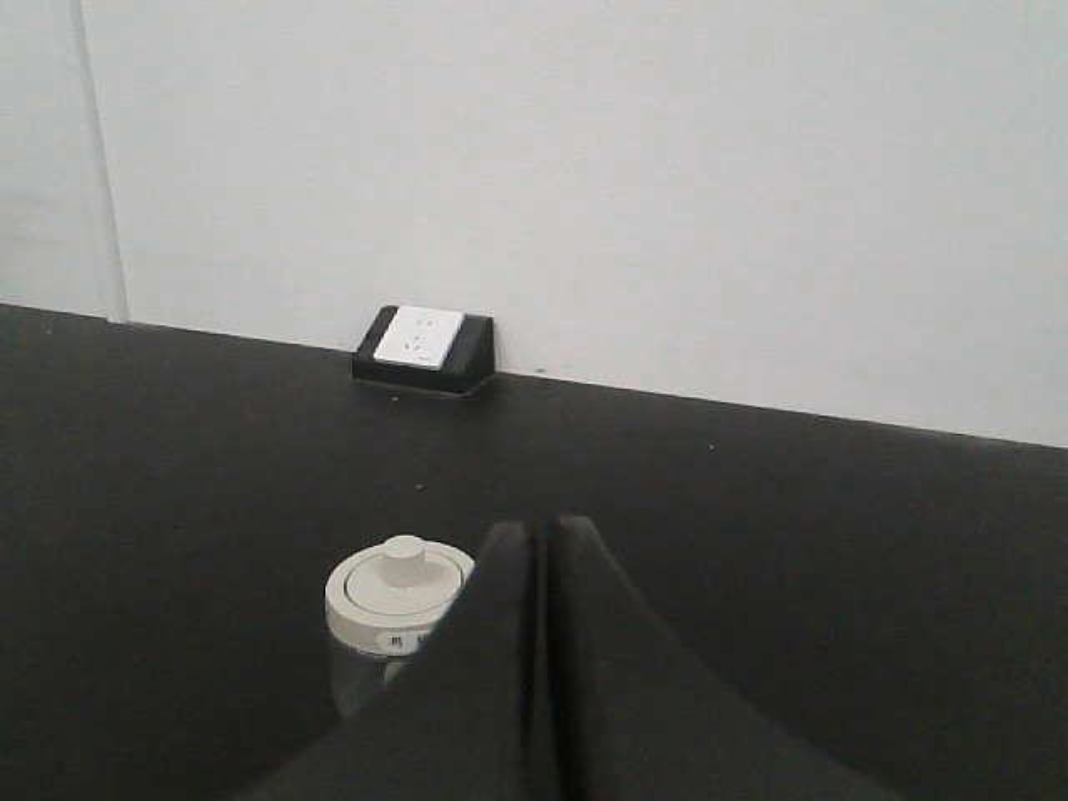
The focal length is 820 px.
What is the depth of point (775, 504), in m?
0.70
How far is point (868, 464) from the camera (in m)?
0.77
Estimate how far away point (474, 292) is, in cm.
98.9
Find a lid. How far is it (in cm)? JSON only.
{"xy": [394, 588], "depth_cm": 43.2}
